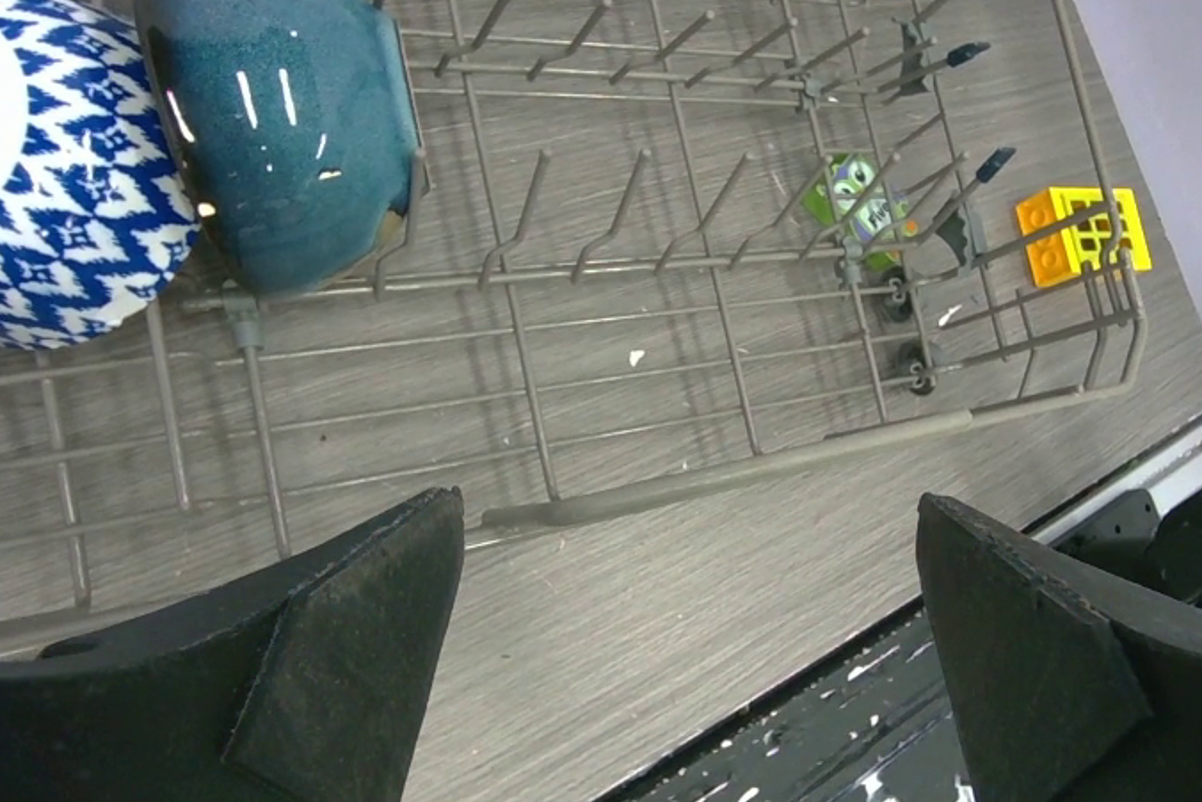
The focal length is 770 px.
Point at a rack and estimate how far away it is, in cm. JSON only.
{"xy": [829, 361], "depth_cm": 46.7}
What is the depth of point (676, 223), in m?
0.44
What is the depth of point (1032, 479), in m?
0.53
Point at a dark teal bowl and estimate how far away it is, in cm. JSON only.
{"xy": [278, 75], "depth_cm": 22.3}
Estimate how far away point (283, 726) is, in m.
0.09
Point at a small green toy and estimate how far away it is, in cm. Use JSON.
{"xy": [854, 173], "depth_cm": 47.9}
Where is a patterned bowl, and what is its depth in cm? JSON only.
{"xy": [70, 208], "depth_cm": 21.6}
